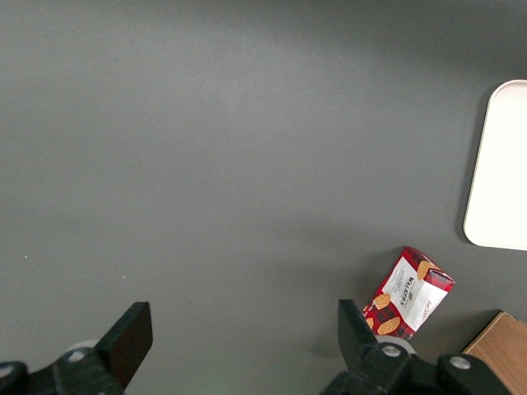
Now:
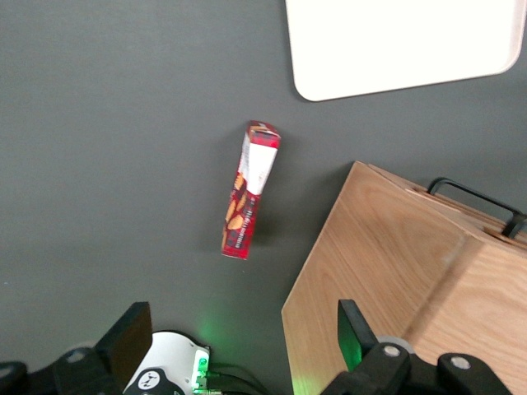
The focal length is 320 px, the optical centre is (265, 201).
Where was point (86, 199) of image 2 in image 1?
[227, 274]
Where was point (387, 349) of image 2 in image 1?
on the gripper
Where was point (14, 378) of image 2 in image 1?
on the gripper
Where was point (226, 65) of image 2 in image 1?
[401, 193]
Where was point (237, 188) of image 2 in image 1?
[377, 307]
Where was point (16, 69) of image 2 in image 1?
[217, 153]
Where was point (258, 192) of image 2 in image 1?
[417, 329]
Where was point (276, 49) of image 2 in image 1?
[452, 191]
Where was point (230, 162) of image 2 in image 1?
[374, 278]
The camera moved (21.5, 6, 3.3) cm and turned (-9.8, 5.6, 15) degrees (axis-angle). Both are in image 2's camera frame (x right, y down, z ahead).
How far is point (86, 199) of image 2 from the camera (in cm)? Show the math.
Same point in image 1: (227, 274)
Lens distortion: small
Corrected for the turn = (227, 274) rotated by (9.8, -5.6, -15) degrees = (210, 230)
Disparity in x = 210 − 86 = 124 px
Pixels from centre = 210 − 265 = -55 px
Depth = (focal length × move right − pixels from centre × move ahead) / disparity = (320 × 21.5 − (-55) × 3.3) / 124 = (6880 − (-181.5)) / 124 = 7061.5 / 124 = 56.9 cm
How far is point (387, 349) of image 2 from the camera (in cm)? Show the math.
Same point in image 1: it moves with the camera, so can't triangulate
Depth ≈ 10.3 cm
